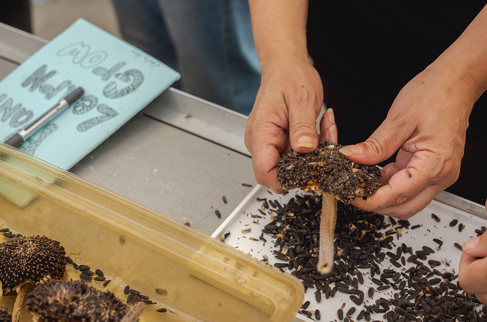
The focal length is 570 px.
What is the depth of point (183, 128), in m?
0.821
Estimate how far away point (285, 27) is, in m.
0.739
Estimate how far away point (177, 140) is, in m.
0.805
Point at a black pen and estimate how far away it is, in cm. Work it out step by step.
Position in the image: (44, 118)
Endpoints: (9, 144), (82, 90)
Size in the image = √((82 − 9)² + (144 − 90)²) = 91 px
Actual size ≈ 12.5 cm
Distance from the camera = focal length × actual size ÷ size in the image = 570 × 12.5 ÷ 91 = 78.3 cm
